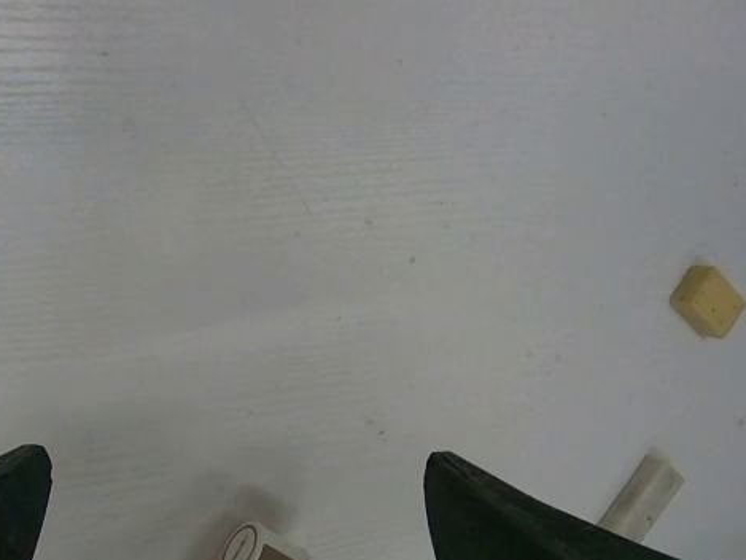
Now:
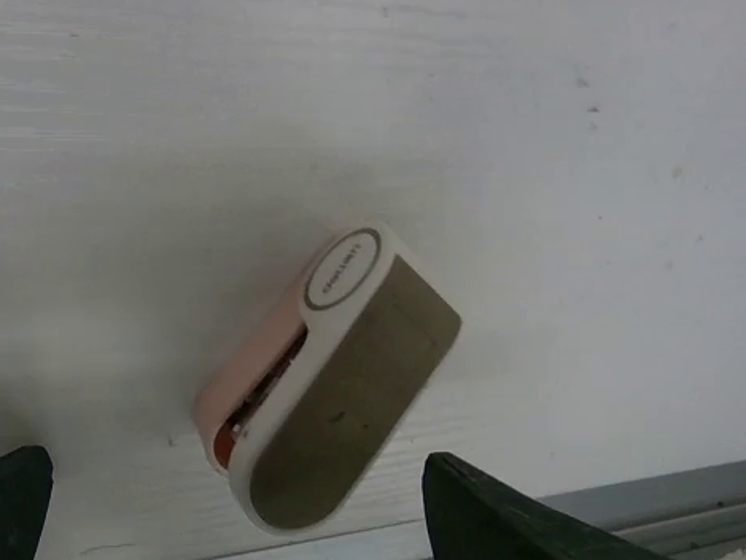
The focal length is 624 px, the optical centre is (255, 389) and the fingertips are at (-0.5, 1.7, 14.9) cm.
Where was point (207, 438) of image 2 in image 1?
out of view
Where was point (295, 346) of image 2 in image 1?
out of view
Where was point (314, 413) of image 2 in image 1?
out of view
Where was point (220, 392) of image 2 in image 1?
out of view
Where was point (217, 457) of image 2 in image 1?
out of view
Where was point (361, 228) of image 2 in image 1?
[248, 524]
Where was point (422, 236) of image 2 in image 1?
[295, 513]
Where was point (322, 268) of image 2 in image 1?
[230, 547]
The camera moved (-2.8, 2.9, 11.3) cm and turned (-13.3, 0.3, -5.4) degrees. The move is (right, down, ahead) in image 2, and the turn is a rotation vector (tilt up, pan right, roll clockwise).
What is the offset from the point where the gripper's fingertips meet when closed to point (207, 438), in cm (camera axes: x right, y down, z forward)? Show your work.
Same point in image 1: out of view, so can't triangulate
Depth ≈ 14.6 cm
Right of the camera = (x - centre x) × depth / focal length = (207 - 255) × 14.6 / 624 = -1.1 cm
Down from the camera = (y - centre y) × depth / focal length = (438 - 389) × 14.6 / 624 = 1.1 cm
Offset = (right, down, depth) - fingertips = (-1.1, 1.1, 14.6) - (-0.5, 1.7, 14.9) = (-0.6, -0.6, -0.3) cm
Would closing now pinch that exact spot? yes
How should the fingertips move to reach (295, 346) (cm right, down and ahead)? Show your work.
Same point in image 1: out of view, so can't triangulate
Depth ≈ 13.5 cm
Right of the camera = (x - centre x) × depth / focal length = (295 - 255) × 13.5 / 624 = 0.9 cm
Down from the camera = (y - centre y) × depth / focal length = (346 - 389) × 13.5 / 624 = -0.9 cm
Offset = (right, down, depth) - fingertips = (0.9, -0.9, 13.5) - (-0.5, 1.7, 14.9) = (1.4, -2.6, -1.4) cm
Would closing now pinch that exact spot? no
